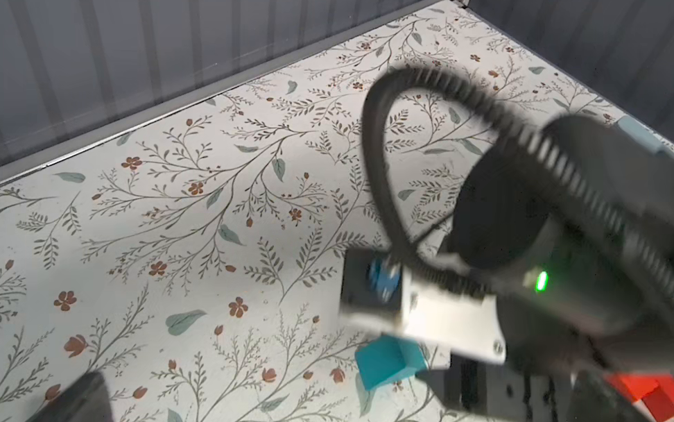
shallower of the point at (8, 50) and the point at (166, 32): The point at (8, 50).
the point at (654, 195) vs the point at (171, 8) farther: The point at (171, 8).
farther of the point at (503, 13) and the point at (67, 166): The point at (503, 13).
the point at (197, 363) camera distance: 40 cm.
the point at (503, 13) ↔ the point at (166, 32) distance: 61 cm.
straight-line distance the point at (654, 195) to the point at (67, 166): 51 cm.
